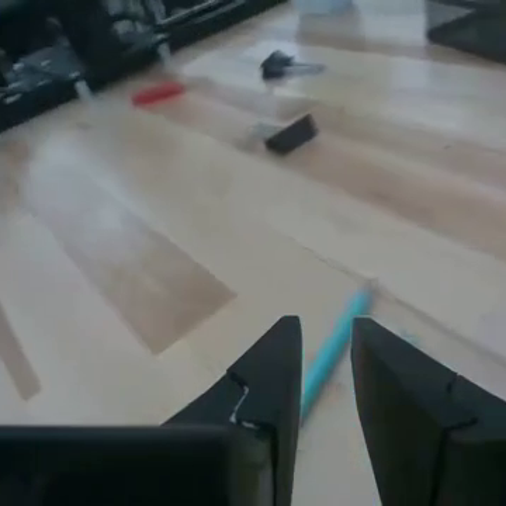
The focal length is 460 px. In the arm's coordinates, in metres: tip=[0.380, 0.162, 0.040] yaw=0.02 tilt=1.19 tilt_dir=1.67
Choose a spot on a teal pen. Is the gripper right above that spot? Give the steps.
Teal pen: pixel (333, 346)
Spot straight below the gripper: (355, 447)
Gap right in the image ≈ -0.004 m
Gap up in the image ≈ 0.041 m
Image right, in the arm's axes = (cos(yaw), sin(yaw)) = (cos(0.02), sin(0.02)) = (1.000, 0.020)
Image up, in the arm's axes = (-sin(yaw), cos(yaw)) = (-0.020, 1.000)
Move = gap right × image right + gap up × image up = -0.004 × (1.000, 0.020) + 0.041 × (-0.020, 1.000) = (-0.005, 0.041) m
Target = tip + move = (0.380, 0.162) + (-0.005, 0.041) = (0.375, 0.203) m
Distance to move = √((-0.005)² + 0.041²) = 0.041 m
Lined up (within 0.02 m)? 0.041 ≥ 0.02, so no
